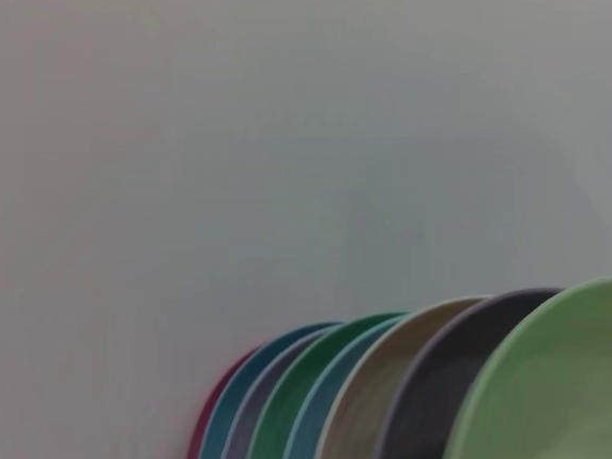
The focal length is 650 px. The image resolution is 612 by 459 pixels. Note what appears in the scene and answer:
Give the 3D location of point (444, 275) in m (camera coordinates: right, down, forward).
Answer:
(0.100, 0.033, 0.473)

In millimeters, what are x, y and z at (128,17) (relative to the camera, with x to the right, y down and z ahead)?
(-118, -141, 435)

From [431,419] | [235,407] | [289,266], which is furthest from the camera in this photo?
[289,266]

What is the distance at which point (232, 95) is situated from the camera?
1.481ft

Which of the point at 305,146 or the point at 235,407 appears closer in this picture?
the point at 235,407

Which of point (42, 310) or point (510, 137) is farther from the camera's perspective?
point (510, 137)

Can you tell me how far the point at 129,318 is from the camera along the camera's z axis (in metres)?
0.409

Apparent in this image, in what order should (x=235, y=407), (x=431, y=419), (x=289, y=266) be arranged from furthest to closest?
(x=289, y=266) > (x=235, y=407) > (x=431, y=419)

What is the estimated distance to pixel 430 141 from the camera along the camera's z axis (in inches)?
19.26

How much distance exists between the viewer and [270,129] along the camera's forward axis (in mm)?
456

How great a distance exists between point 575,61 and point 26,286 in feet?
1.465

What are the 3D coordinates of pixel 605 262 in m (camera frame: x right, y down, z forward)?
(0.230, 0.026, 0.513)

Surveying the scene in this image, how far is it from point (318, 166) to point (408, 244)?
0.281ft

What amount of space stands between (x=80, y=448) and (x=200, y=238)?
0.481 feet

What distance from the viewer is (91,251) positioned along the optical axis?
409 mm

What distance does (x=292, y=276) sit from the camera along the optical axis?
0.443 metres

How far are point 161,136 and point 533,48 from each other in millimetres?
305

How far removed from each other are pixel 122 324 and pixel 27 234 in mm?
80

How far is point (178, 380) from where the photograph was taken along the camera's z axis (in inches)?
16.09

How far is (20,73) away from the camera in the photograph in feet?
1.344

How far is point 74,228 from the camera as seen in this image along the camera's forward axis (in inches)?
16.05

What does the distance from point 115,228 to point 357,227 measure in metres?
0.165

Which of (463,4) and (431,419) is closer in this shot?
(431,419)
